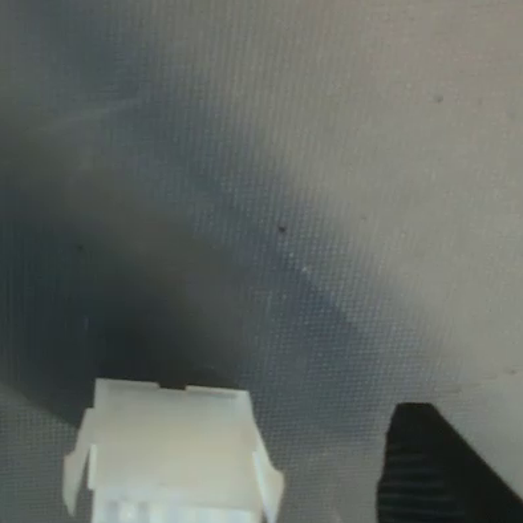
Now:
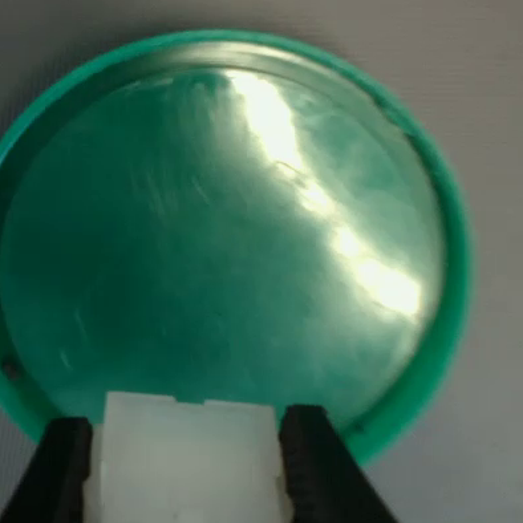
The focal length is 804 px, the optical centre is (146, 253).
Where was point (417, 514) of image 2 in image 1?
out of view
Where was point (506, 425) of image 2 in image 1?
out of view
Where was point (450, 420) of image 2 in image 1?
out of view
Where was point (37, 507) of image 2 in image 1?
on the gripper
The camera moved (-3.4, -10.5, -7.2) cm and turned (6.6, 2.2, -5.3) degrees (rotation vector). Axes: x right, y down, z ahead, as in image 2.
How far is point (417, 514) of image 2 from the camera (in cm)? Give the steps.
Match in image 1: out of view, so can't triangulate
Estimated depth ≈ 16.0 cm
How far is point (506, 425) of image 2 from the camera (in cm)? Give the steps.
Match in image 1: out of view, so can't triangulate
Estimated depth ≈ 15.3 cm
